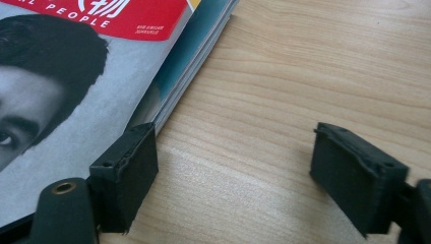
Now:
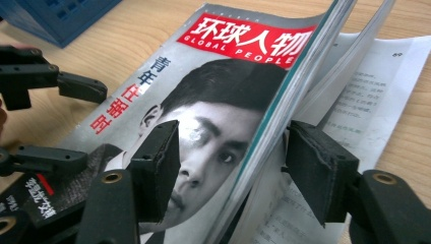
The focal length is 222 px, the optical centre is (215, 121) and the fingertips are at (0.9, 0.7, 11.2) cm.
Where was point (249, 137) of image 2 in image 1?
[43, 116]
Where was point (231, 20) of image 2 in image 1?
out of view
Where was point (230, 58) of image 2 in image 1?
[37, 14]
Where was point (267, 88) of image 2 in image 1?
[76, 53]
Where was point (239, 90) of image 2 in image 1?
[38, 52]
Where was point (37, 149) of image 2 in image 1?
out of view
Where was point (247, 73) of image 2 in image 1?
[54, 32]
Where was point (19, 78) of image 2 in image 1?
out of view
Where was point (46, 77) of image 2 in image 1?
out of view
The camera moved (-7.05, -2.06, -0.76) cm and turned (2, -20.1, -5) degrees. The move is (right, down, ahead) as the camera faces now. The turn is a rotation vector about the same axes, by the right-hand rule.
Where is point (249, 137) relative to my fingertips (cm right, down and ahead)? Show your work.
Match in image 1: (43, 116)
Lens distortion: small
Without the rotation = (43, 116) rotated by (-2, 20.1, 5) degrees = (145, 115)
Shift in x = 145 - 249 = -104 px
Pixels from centre = 145 - 215 = -70 px
Depth = (focal length · move right - pixels from centre · move ahead) / shift = (222 · (-7.05) - (-70) · (-0.76)) / (-104) = (-1565.1 - 53.2) / (-104) = -1618.3 / (-104) = 15.6 cm
Right of the camera = (x - centre x) · depth / focal length = (249 - 215) · 15.6 / 222 = 2.4 cm
Down from the camera = (y - centre y) · depth / focal length = (137 - 121) · 15.6 / 222 = 1.1 cm
Offset = (right, down, depth) - fingertips = (2.4, 1.1, 15.6) - (0.9, 0.7, 11.2) = (1.5, 0.4, 4.4) cm
Would the fingertips close on that exact spot? no
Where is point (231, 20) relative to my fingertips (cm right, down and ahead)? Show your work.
Match in image 1: out of view, so can't triangulate
Estimated depth ≈ 22.4 cm
Right of the camera = (x - centre x) · depth / focal length = (231 - 215) · 22.4 / 222 = 1.6 cm
Down from the camera = (y - centre y) · depth / focal length = (20 - 121) · 22.4 / 222 = -10.2 cm
Offset = (right, down, depth) - fingertips = (1.6, -10.2, 22.4) - (0.9, 0.7, 11.2) = (0.7, -10.9, 11.2) cm
Would the fingertips close on that exact spot? no
